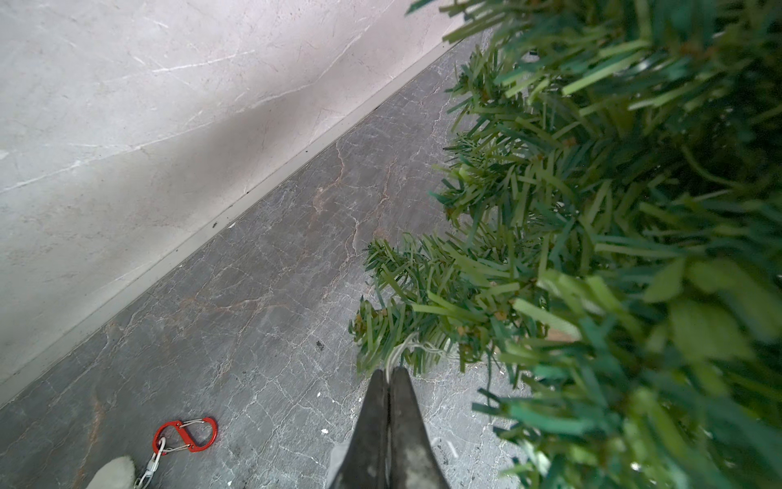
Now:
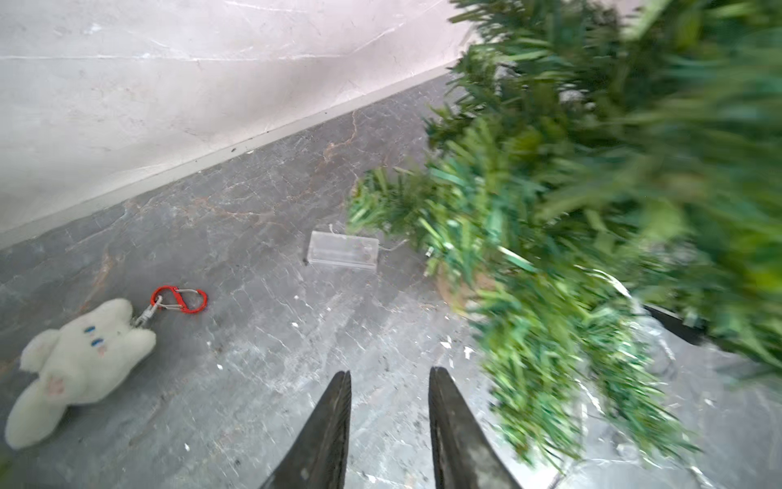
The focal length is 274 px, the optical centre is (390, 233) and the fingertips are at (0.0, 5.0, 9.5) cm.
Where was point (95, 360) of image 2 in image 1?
out of view
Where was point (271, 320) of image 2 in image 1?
[295, 432]
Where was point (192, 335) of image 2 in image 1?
[208, 478]
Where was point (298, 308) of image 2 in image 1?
[324, 408]
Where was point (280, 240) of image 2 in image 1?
[286, 326]
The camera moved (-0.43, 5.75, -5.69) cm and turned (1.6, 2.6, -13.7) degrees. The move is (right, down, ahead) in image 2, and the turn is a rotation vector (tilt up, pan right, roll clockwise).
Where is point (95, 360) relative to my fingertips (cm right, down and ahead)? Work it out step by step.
In image 1: out of view, so can't triangulate
Depth ≈ 21.5 cm
Right of the camera ≈ -23.2 cm
Down from the camera ≈ 9.3 cm
From the fingertips = (right, down, depth) - fingertips = (-23.2, 9.3, 21.5) - (0.0, 5.0, 9.5) = (-23.2, 4.3, 12.0) cm
Between the fingers? no
